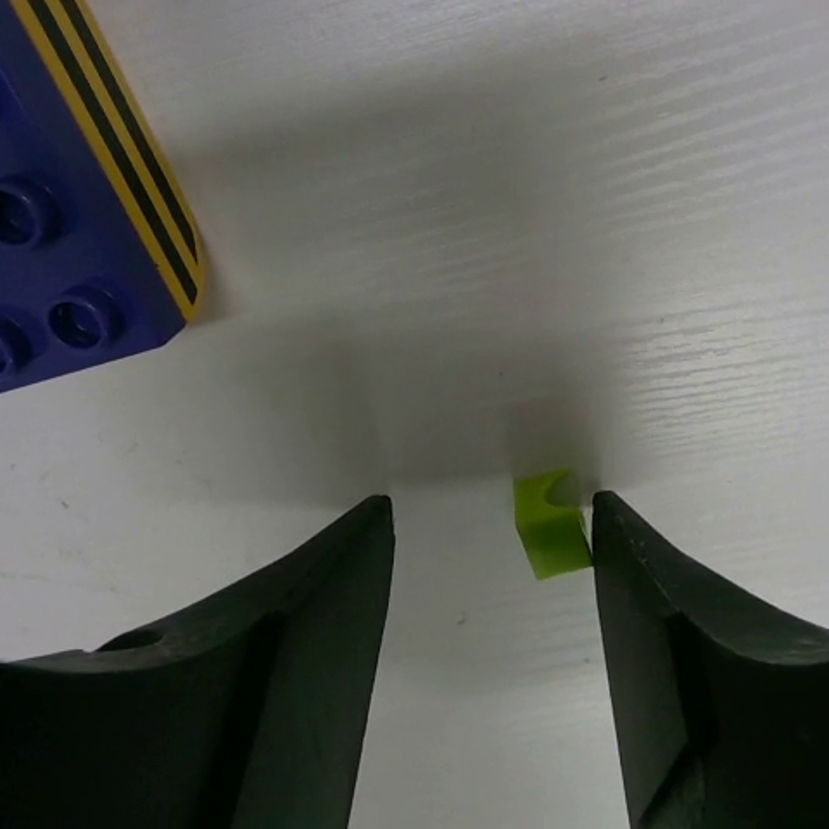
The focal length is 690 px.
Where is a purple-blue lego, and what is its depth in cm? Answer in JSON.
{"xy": [56, 190], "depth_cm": 9.2}
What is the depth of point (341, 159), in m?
0.117
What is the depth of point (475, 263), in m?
0.127
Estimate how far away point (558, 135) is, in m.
0.116
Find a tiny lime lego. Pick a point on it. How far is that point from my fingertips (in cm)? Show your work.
Where the fingertips would meet: at (492, 508), depth ≈ 14.9 cm
Tiny lime lego: at (550, 522), depth ≈ 14.4 cm
Forward = object depth − fingertip depth = 14.4 − 14.9 = -0.5 cm
Right of the fingertips ≈ 1.2 cm
Down from the fingertips ≈ 0.2 cm
Straight-line distance = √(forward² + right² + down²) = √((-0.5)² + 1.2² + 0.2²) = 1.3 cm
